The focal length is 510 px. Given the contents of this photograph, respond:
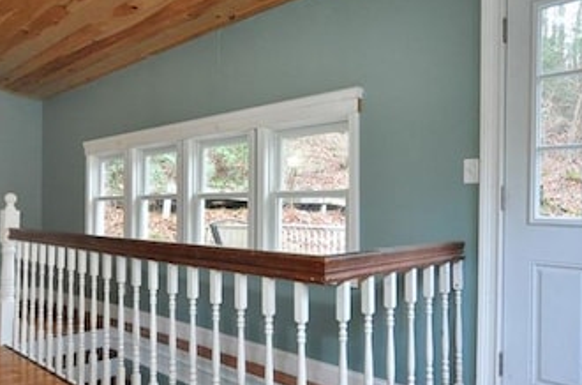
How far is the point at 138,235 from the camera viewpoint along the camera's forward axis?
4.32m

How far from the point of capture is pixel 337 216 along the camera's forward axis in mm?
2984

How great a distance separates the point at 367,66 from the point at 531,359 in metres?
1.60

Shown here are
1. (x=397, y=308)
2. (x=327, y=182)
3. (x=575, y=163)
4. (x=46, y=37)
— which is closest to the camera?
(x=575, y=163)

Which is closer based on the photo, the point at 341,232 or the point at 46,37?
the point at 341,232

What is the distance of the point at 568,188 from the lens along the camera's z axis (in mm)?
2175

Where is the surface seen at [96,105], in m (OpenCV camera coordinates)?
(-1.85, -0.82, 4.74)

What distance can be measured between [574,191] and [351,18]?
4.70 feet

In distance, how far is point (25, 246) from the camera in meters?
3.26

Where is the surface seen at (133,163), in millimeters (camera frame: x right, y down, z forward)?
(-1354, -244, 4290)

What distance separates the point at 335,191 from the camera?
2967mm

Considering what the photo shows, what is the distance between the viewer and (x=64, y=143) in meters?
5.15

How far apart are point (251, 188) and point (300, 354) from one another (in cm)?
181

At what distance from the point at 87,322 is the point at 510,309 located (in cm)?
309

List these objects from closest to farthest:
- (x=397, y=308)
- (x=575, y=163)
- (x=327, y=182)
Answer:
1. (x=575, y=163)
2. (x=397, y=308)
3. (x=327, y=182)

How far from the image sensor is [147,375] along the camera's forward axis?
3700mm

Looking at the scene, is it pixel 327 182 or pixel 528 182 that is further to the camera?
pixel 327 182

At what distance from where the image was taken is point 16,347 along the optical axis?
3.26 metres

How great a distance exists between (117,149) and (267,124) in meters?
1.79

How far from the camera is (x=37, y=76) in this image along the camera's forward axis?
4.72 meters

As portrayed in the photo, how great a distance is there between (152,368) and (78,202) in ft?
10.3

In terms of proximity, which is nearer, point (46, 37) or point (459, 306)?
point (459, 306)

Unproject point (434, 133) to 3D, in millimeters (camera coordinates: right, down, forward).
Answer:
(675, -278, 2522)
